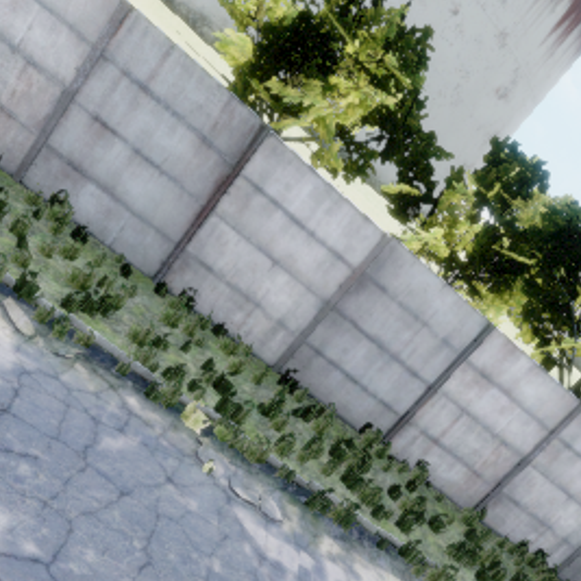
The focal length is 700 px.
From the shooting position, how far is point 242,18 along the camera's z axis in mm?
20904

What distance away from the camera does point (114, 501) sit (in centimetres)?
818

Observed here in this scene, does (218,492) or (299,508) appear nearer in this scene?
(218,492)

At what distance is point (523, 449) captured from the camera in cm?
1499

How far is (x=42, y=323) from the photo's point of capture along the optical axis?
1050cm

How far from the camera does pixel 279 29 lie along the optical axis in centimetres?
1720

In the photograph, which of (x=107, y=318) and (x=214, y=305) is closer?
(x=107, y=318)

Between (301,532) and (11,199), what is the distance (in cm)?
779

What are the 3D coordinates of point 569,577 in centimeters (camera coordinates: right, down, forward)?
(701, 722, 1572)

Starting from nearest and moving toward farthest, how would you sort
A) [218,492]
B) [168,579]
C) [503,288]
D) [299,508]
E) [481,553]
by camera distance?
[168,579] → [218,492] → [299,508] → [481,553] → [503,288]

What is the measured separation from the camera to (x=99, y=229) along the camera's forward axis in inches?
573

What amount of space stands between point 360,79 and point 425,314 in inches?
359

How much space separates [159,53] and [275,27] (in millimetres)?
4255

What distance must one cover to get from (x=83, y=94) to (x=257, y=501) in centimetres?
806

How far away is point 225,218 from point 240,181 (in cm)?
76

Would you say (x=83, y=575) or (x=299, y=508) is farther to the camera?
(x=299, y=508)

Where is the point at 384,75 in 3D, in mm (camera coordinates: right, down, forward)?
(2644, -5435, 19775)

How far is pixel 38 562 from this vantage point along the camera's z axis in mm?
6744

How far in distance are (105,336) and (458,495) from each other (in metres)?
8.70

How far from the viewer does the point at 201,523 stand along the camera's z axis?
882 cm

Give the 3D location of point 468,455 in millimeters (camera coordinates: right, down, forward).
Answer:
(4083, 3795, 15123)

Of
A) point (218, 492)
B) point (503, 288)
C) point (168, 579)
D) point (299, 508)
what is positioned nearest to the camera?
point (168, 579)

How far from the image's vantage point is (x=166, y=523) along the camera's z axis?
8.40 metres
